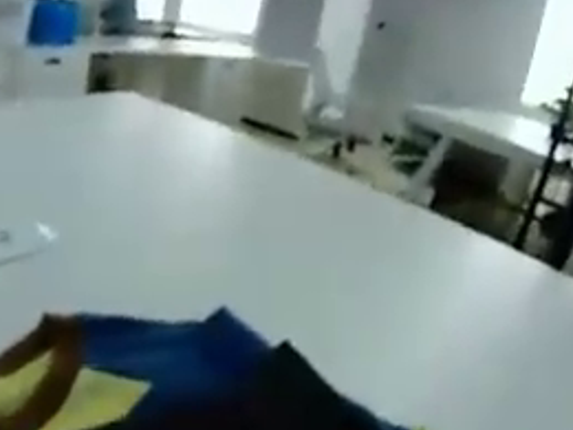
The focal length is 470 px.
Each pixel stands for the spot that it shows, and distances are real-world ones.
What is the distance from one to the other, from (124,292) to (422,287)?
0.824ft

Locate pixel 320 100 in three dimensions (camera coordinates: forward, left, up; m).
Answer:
(3.855, -0.278, 0.965)

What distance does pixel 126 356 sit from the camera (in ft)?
0.81

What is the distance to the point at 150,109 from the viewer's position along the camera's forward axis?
0.85 m

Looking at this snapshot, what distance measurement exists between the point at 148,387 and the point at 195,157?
1.421 ft

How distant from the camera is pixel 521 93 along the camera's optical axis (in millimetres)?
3816

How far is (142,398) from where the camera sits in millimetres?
220

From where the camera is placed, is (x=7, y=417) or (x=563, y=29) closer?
(x=7, y=417)

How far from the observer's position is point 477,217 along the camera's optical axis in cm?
229.1

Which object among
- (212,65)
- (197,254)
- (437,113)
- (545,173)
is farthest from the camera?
(212,65)

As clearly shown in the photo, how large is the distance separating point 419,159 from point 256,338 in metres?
2.14

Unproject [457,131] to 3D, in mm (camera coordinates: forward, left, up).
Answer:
(1953, -747, 380)

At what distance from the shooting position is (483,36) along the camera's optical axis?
3909 mm

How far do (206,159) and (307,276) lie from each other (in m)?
0.30

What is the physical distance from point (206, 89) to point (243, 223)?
2.52 metres

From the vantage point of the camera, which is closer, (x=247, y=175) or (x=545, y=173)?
(x=247, y=175)

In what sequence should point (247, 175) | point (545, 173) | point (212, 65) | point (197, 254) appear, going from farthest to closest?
1. point (212, 65)
2. point (545, 173)
3. point (247, 175)
4. point (197, 254)

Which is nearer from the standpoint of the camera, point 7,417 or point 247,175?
point 7,417

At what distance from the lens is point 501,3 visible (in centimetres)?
376.1

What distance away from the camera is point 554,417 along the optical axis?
257mm

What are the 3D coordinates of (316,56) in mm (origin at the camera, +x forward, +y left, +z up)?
(3746, -232, 1324)

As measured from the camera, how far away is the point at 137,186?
1.635 feet

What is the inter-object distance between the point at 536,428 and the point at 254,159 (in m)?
0.51
